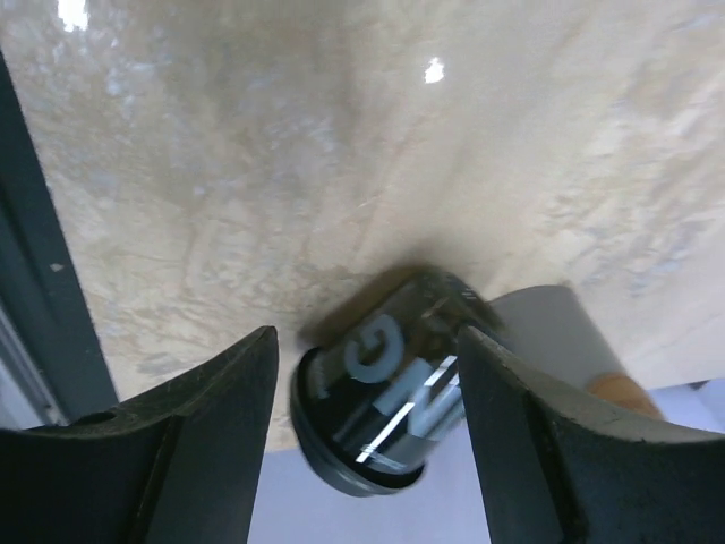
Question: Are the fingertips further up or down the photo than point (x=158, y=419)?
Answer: Up

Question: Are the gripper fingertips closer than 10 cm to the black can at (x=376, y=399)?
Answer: Yes

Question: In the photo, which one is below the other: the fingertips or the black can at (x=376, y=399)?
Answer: The black can at (x=376, y=399)

